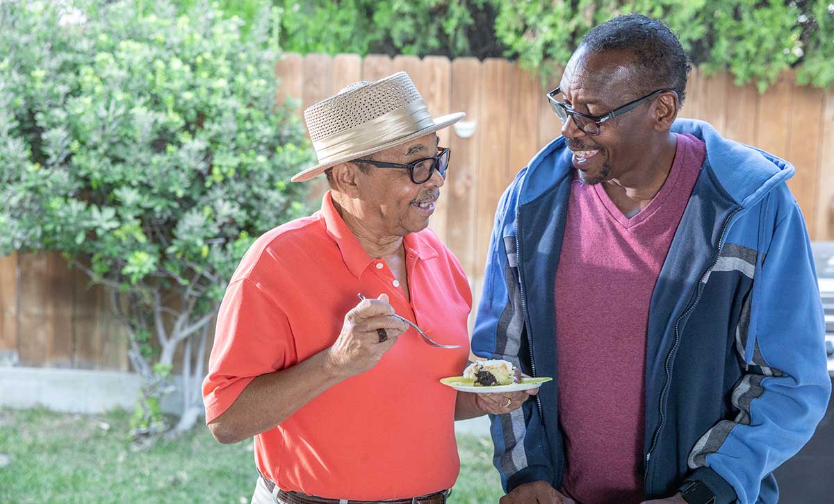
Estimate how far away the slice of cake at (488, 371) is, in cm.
225.6
